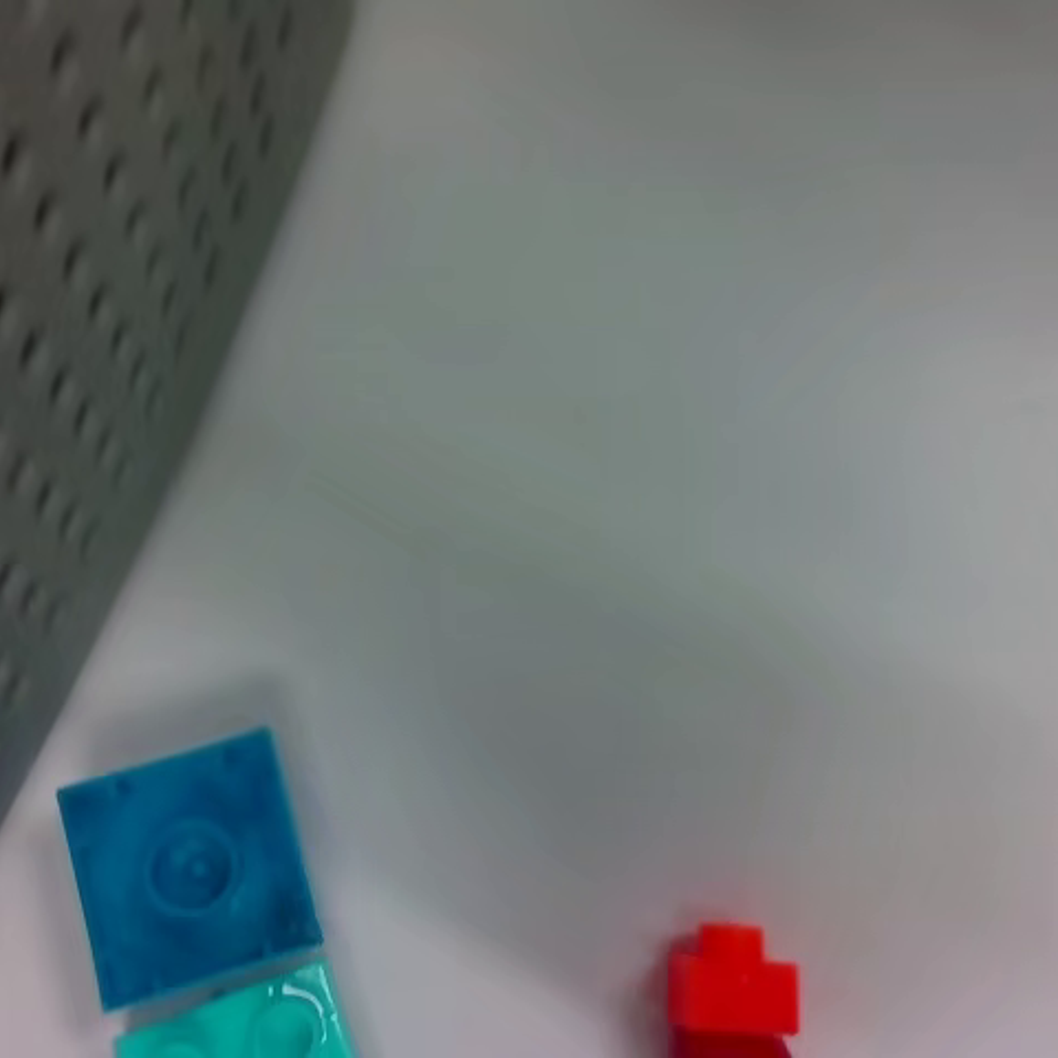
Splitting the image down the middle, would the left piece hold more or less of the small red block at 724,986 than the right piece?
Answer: less
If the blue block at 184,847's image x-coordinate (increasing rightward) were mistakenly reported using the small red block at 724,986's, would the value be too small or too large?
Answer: too large
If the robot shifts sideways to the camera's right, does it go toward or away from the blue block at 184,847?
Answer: away from
